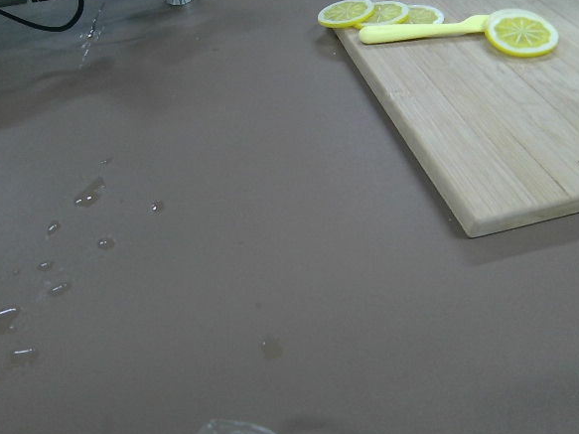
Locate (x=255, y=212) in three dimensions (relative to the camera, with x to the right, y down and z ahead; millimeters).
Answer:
(-24, -4, 325)

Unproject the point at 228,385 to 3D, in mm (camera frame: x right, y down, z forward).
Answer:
(-32, 89, 241)

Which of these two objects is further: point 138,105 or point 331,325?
point 138,105

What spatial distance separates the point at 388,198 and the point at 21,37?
52.0 centimetres

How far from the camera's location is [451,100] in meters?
0.36

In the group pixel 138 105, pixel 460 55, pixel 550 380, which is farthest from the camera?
pixel 138 105

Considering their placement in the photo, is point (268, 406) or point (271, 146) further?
point (271, 146)

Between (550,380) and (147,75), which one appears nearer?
(550,380)

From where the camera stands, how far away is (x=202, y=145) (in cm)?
38.5

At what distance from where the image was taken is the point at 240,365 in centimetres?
24.8

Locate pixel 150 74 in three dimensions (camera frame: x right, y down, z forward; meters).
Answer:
(-0.143, -0.146, 0.474)

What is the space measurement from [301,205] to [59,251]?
0.17m

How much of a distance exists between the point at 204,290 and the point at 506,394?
175mm

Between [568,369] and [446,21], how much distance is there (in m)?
0.35

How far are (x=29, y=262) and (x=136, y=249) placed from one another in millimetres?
75

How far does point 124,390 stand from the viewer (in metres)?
0.24

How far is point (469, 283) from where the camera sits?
0.27 m

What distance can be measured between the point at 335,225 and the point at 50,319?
18.8cm

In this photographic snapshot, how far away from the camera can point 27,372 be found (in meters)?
0.26

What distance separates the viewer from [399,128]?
364 millimetres

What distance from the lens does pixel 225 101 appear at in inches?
16.78

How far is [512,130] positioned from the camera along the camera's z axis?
1.087ft

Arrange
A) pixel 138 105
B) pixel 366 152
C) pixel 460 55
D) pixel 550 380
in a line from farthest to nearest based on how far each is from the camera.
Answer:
pixel 138 105, pixel 460 55, pixel 366 152, pixel 550 380
